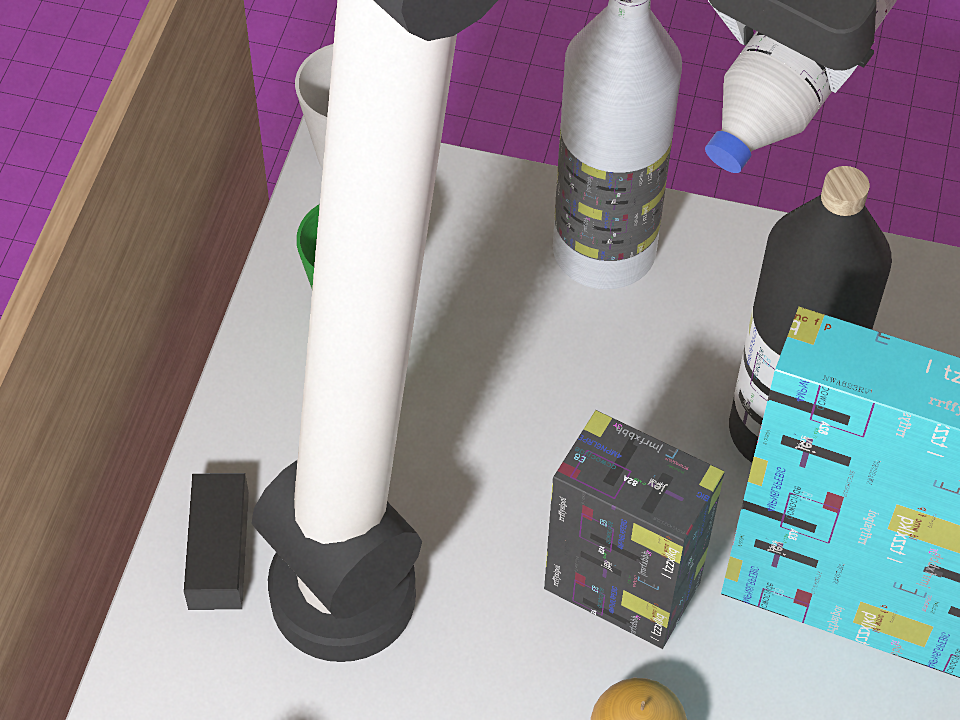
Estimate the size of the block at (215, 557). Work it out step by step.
True size ≈ 10.6 cm
Opposite edges: (212, 609), (220, 473)
Apparent size = sqrt((220 - 212)^2 + (609 - 473)^2) = 136 px
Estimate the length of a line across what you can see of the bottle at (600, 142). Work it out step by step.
True size ≈ 8.6 cm
Opposite edges: (559, 140), (670, 147)
Apparent size = sqrt((670 - 559)^2 + (147 - 140)^2) = 111 px
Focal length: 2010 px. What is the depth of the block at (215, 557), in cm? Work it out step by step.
Depth = focal length * true size / apparent size = 2010 * 10.6 / 136 = 156.7 cm
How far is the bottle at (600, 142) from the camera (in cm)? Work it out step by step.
Depth = focal length * true size / apparent size = 2010 * 8.6 / 111 = 155.7 cm
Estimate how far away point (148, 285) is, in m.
1.60
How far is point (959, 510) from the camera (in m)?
1.31
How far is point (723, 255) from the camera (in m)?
1.70
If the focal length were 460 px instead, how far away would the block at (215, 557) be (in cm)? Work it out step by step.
Depth = focal length * true size / apparent size = 460 * 10.6 / 136 = 35.9 cm
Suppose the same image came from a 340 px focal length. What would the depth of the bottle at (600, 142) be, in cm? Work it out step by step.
Depth = focal length * true size / apparent size = 340 * 8.6 / 111 = 26.3 cm
